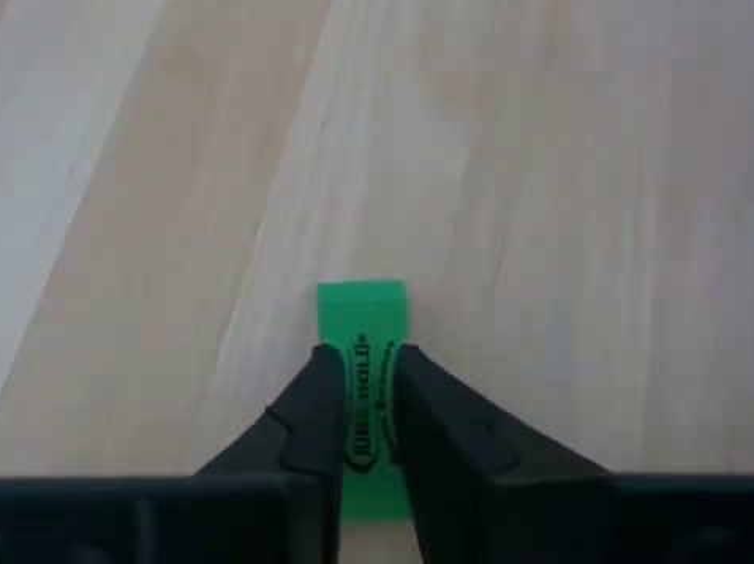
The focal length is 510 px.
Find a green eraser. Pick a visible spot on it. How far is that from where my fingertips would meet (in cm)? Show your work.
Where the fingertips would meet: pixel (369, 373), depth ≈ 11.0 cm
Green eraser: pixel (362, 337), depth ≈ 10.4 cm
Ahead = object depth − fingertip depth = 10.4 − 11.0 = -0.6 cm
Right of the fingertips ≈ -0.2 cm
Down from the fingertips ≈ -0.8 cm
Distance = √(ahead² + right² + down²) = √((-0.6)² + (-0.2)² + (-0.8)²) = 1.0 cm
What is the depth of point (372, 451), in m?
0.096
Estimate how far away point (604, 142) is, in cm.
11.7
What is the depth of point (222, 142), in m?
0.122
